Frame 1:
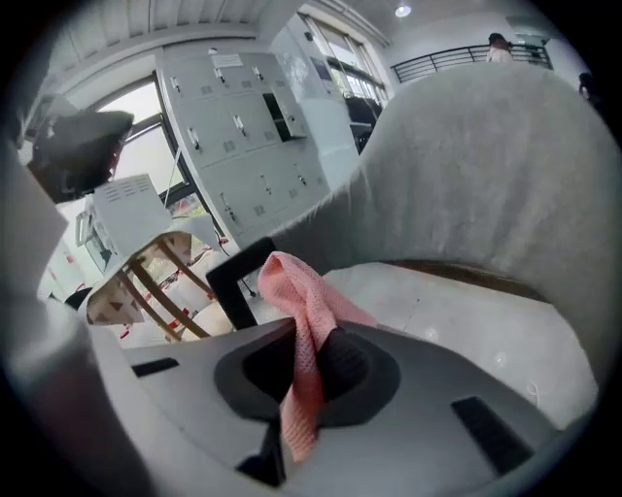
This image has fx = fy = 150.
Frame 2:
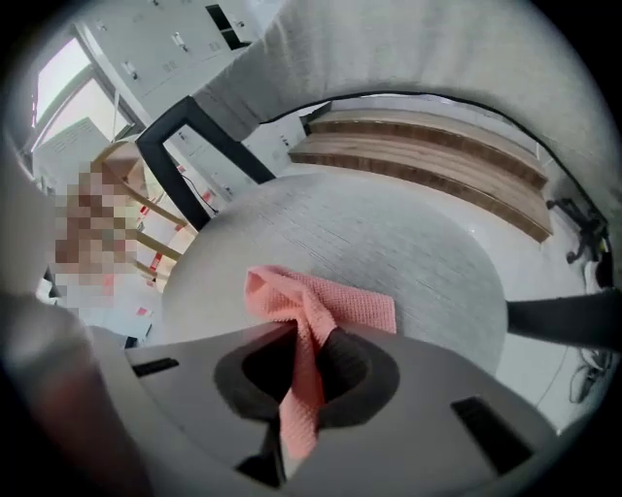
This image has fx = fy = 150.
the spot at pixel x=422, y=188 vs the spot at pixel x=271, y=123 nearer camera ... The spot at pixel x=422, y=188.
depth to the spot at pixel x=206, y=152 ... 66.0cm.
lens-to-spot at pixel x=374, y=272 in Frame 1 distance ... 89.8cm.
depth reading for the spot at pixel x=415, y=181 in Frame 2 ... 64.7cm.
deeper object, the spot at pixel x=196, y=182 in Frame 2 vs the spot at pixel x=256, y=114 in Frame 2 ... The spot at pixel x=196, y=182 in Frame 2.
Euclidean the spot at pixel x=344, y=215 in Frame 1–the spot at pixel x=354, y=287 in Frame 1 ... 75.7cm.
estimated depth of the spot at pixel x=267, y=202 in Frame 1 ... 93.0cm.
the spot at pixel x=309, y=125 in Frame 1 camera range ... 97.6cm.
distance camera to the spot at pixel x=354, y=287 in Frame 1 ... 86.9cm.
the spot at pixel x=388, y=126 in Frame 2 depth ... 73.6cm.
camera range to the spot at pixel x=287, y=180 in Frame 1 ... 98.7cm.
